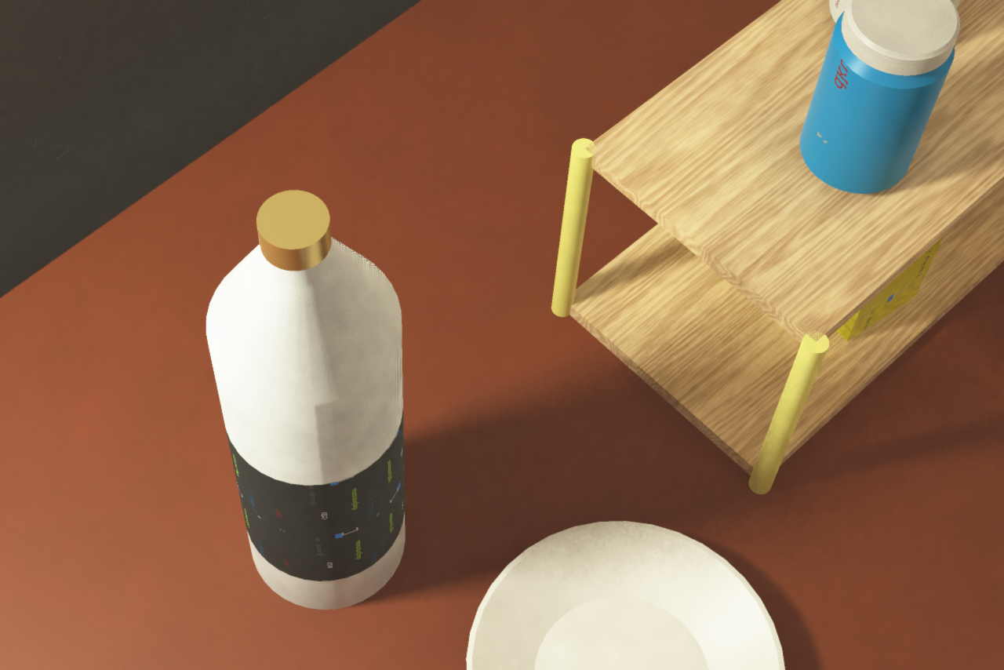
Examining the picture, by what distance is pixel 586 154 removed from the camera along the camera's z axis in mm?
891

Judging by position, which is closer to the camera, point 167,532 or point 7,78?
point 167,532

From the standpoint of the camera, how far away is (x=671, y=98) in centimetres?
91.4

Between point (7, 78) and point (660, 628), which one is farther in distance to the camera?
point (7, 78)

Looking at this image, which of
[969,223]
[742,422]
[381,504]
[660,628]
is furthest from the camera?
[969,223]

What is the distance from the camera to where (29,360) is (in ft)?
3.258

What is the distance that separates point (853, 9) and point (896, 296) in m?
0.255

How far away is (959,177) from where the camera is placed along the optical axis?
2.931ft

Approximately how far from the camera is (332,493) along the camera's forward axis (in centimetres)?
79.7

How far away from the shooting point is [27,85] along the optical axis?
3.339 feet

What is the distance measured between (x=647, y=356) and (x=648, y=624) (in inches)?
6.71

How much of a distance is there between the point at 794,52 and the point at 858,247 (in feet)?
0.444

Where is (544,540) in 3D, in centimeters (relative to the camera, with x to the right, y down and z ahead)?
(2.4, 11.5, 91.9)

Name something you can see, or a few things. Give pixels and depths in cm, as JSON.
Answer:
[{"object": "jar", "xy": [878, 91], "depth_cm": 80.9}]

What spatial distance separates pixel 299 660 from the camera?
2.958 ft

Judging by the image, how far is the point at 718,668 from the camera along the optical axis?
90.3cm

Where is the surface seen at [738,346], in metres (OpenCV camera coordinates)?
(0.145, 0.007, 1.008)

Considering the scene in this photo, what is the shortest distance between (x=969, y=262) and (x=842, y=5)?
0.699 feet
